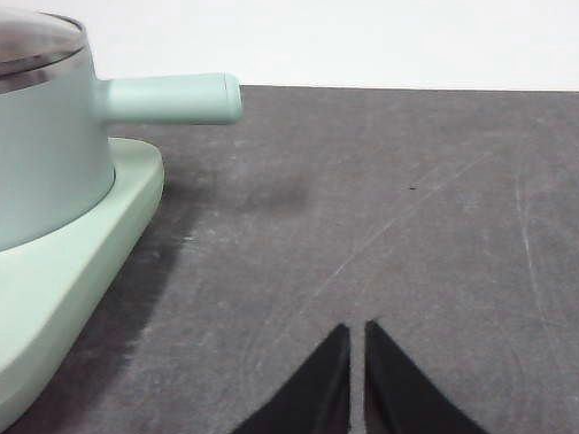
required jaw opening for the stubby rounded side handle at [188, 98] = 2.8 cm.
the stubby rounded side handle at [188, 98] measured length = 8.0 cm.
